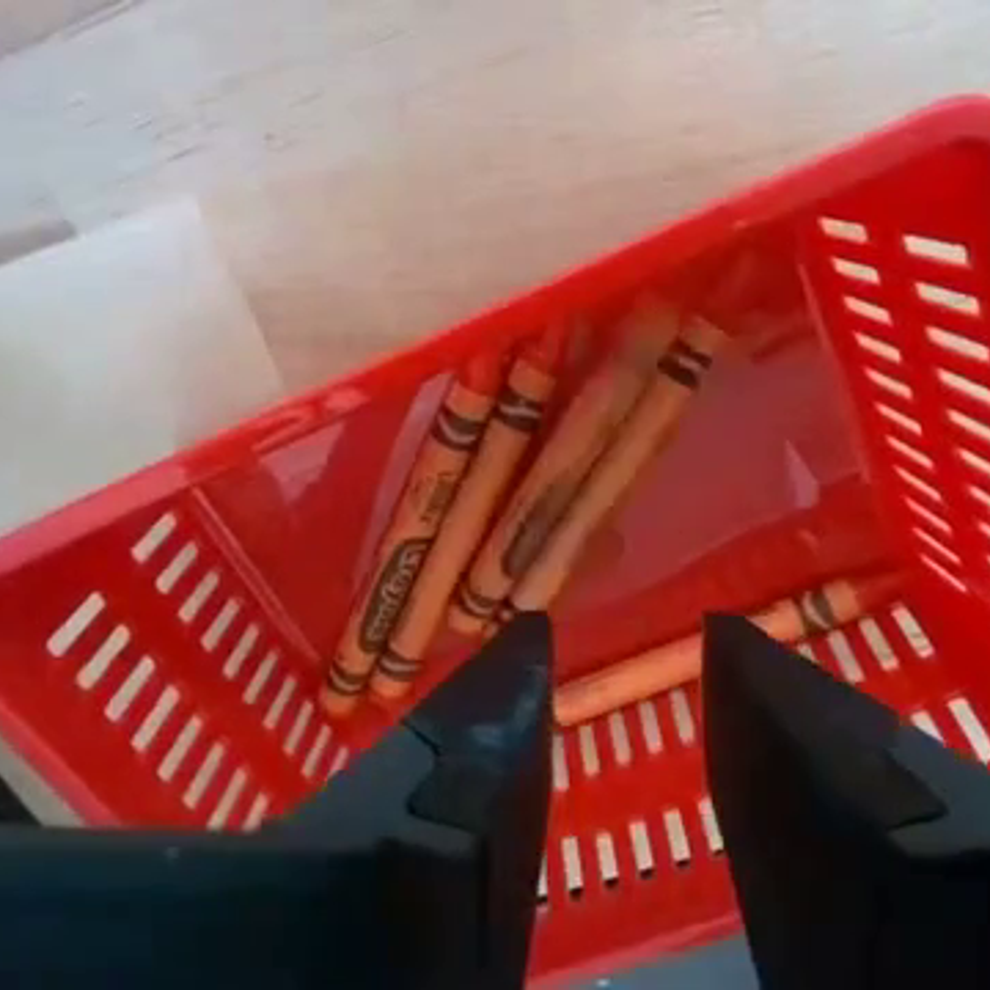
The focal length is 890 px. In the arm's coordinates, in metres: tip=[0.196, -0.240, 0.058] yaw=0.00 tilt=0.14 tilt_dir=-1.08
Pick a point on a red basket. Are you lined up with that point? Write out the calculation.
Red basket: pixel (961, 413)
Going straight down, the gripper lands at: (586, 451)
Gap right in the picture: about 0.054 m
Gap up in the picture: about 0.017 m
Picture right, in the arm's axes = (cos(yaw), sin(yaw)) = (cos(0.00), sin(0.00)) = (1.000, 0.000)
Picture up, in the arm's axes = (-sin(yaw), cos(yaw)) = (0.000, 1.000)
Move = gap right * picture right + gap up * picture up = 0.054 * (1.000, 0.000) + 0.017 * (0.000, 1.000) = (0.054, 0.017) m
Goal = tip + move = (0.196, -0.240) + (0.054, 0.017) = (0.250, -0.223) m
Distance to move = sqrt(0.054^2 + 0.017^2) = 0.057 m
Lined up (within 0.02 m)? 0.057 >= 0.02, so no
